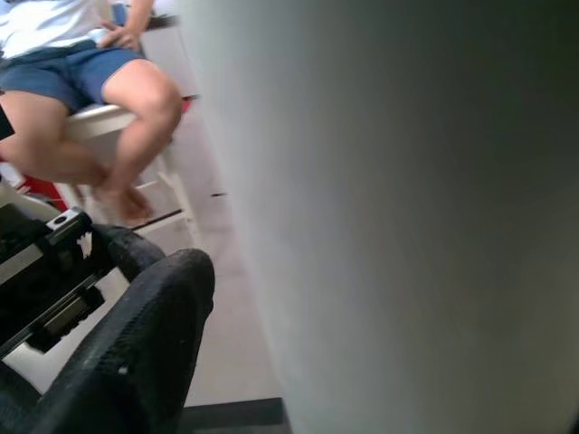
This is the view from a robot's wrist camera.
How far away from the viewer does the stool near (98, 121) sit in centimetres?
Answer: ~93 cm.
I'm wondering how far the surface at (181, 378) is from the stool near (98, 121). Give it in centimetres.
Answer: ~102 cm.
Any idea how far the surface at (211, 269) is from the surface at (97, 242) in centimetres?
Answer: ~11 cm.
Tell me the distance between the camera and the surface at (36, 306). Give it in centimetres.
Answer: ~16 cm.
